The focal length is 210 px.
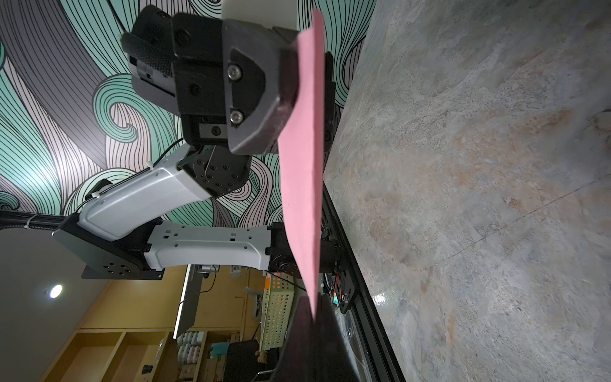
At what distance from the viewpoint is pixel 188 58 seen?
129 millimetres

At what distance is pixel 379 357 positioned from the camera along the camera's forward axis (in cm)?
30.0

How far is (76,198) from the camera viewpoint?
0.63 m

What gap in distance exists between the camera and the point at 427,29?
29.7 centimetres

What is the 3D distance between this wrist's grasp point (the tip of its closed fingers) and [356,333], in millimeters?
324

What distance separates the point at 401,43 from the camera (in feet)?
1.16

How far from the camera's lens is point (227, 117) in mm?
114

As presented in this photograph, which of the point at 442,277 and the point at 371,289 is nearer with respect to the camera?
the point at 442,277

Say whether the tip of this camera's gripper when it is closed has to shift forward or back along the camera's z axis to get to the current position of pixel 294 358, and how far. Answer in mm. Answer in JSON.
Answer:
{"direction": "back", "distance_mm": 30}

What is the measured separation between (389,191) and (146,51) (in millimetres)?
315

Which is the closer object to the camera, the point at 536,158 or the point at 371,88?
the point at 536,158

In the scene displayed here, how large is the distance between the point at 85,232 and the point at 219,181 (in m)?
0.21

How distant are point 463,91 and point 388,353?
31.1 cm

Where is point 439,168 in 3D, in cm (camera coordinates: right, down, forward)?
(14.6, -2.1, 24.5)

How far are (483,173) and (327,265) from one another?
31.3 centimetres

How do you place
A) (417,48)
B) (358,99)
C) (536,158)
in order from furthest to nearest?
(358,99)
(417,48)
(536,158)

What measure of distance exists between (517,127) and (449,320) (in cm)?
17.0

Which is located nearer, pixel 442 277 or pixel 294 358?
pixel 294 358

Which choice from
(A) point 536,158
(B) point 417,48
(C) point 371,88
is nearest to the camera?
(A) point 536,158

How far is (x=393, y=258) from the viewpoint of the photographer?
300 millimetres

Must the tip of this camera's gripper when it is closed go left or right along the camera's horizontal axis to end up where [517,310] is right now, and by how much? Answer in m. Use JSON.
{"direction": "right", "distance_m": 0.151}

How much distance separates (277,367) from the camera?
0.06 m

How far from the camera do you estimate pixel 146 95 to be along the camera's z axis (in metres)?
0.19

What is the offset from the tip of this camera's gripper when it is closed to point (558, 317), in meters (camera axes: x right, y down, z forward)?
(0.158, 0.026, 0.041)

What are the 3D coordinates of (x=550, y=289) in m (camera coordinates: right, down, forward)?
(0.159, 0.063, 0.142)

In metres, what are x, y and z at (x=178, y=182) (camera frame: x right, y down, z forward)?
(-0.160, -0.007, 0.259)

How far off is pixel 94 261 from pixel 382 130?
48.6 centimetres
